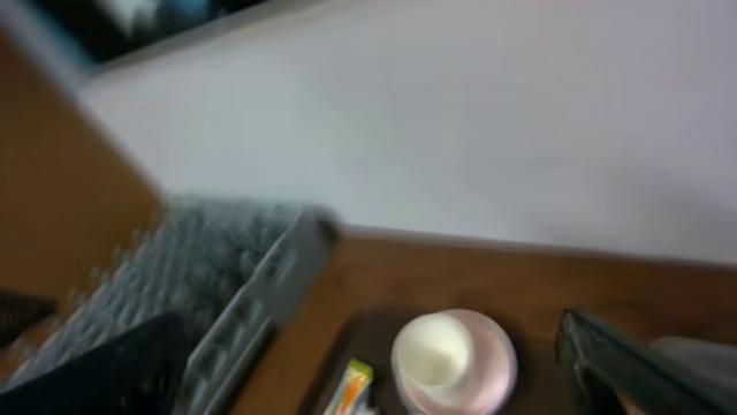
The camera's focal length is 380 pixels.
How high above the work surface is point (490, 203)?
About 8.1 centimeters.
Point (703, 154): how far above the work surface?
About 15.3 centimeters.
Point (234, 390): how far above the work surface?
About 1.7 centimeters.
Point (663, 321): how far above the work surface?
About 0.0 centimeters.
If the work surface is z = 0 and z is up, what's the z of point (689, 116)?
About 19.4 centimeters.
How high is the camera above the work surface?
About 43.6 centimeters.
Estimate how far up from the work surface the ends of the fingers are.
About 35.4 centimeters.
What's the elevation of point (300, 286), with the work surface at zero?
About 2.0 centimeters.
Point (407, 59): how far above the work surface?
About 29.1 centimeters.
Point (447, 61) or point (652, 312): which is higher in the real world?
Point (447, 61).
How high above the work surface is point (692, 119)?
About 19.1 centimeters.
